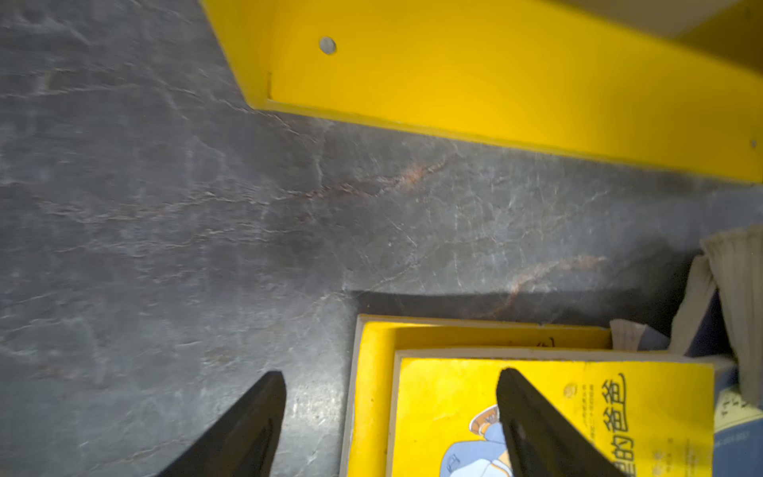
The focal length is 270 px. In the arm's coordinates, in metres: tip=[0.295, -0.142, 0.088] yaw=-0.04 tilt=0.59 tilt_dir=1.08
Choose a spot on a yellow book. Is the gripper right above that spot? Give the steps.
Yellow book: pixel (640, 406)
Going straight down, the gripper lands at: (348, 328)
Error right in the picture ≈ 0.175 m
Error up in the picture ≈ -0.046 m
Picture right, in the arm's axes = (cos(yaw), sin(yaw)) = (cos(-0.04), sin(-0.04)) = (0.999, -0.040)
Picture up, in the arm's axes = (-sin(yaw), cos(yaw)) = (0.040, 0.999)
Move = error right × picture right + error up × picture up = 0.175 × (0.999, -0.040) + (-0.046) × (0.040, 0.999) = (0.173, -0.053) m
Goal = tip + move = (0.295, -0.142) + (0.173, -0.053) = (0.468, -0.195) m
Distance to move = √(0.173² + (-0.053)²) = 0.181 m
Lined up (within 0.02 m)? 0.181 ≥ 0.02, so no
